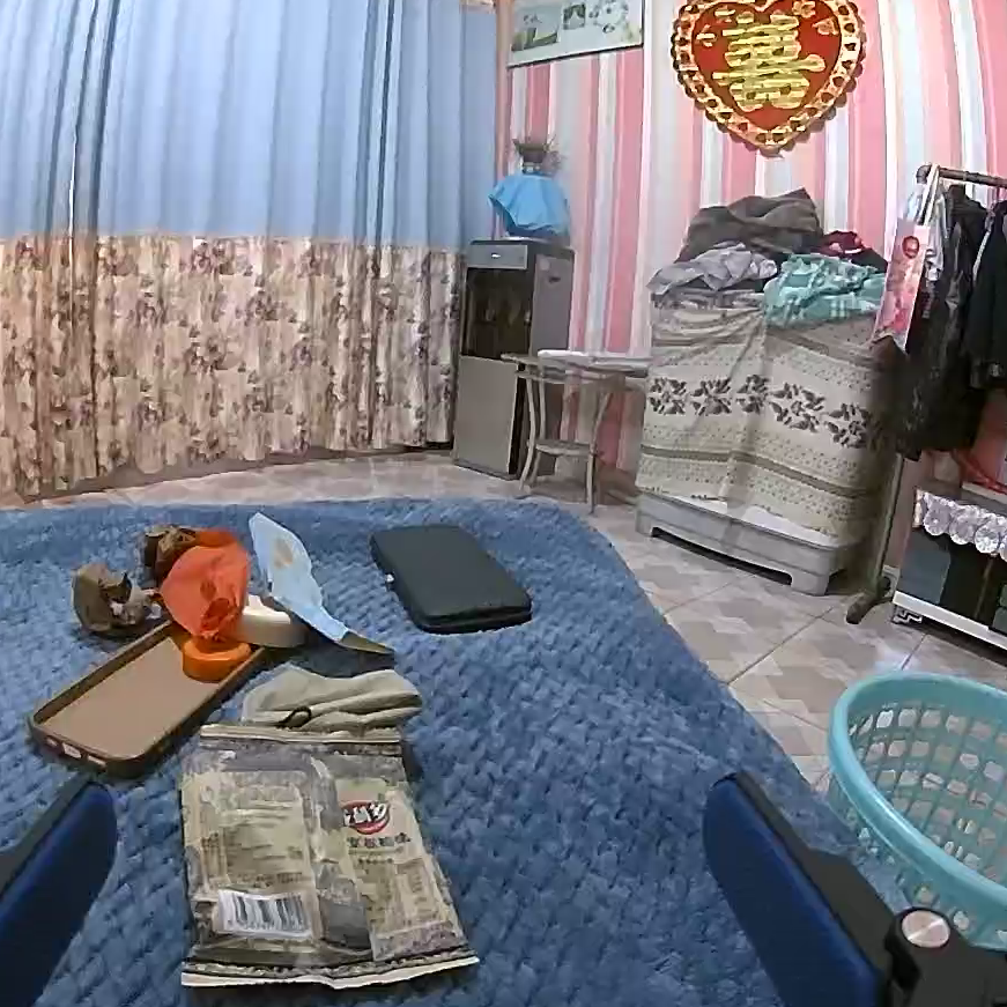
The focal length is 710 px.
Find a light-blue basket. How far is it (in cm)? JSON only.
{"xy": [994, 829], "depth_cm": 36.0}
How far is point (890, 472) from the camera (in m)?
1.852
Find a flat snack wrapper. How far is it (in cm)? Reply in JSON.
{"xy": [318, 852], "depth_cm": 24.4}
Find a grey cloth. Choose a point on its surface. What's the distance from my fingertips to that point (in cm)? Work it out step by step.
Where the fingertips would meet: pixel (413, 764), depth ≈ 12.9 cm
Grey cloth: pixel (335, 696), depth ≈ 32.2 cm
Ahead = object depth - fingertip depth = 32.2 - 12.9 = 19.3 cm
Right of the fingertips ≈ -3.4 cm
Down from the fingertips ≈ 2.2 cm
Distance = sqrt(ahead^2 + right^2 + down^2) = sqrt(19.3^2 + (-3.4)^2 + 2.2^2) = 19.7 cm
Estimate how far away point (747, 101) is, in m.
2.052
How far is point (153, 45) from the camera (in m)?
1.974
